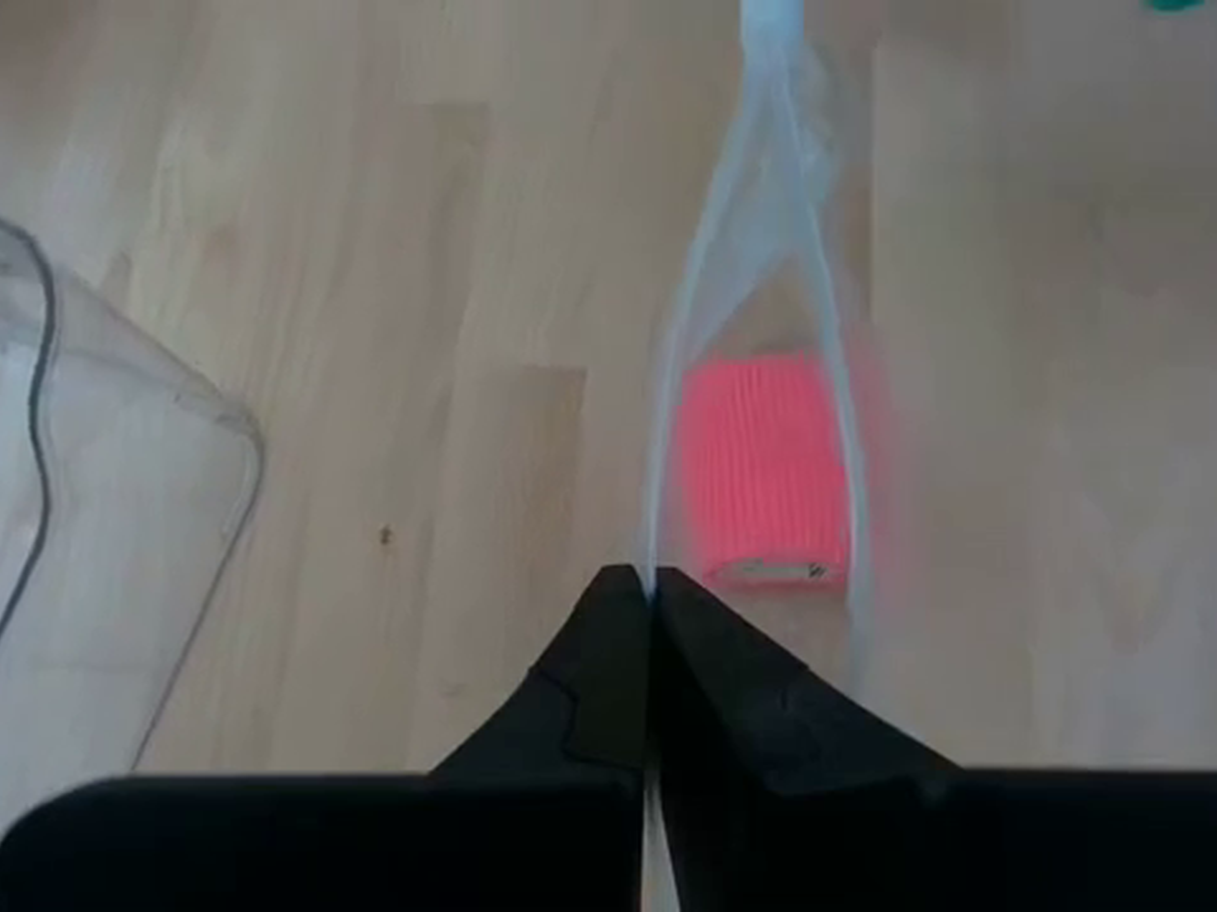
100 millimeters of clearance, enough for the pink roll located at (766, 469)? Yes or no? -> yes
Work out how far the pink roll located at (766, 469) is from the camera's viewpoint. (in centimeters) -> 23.9 centimeters
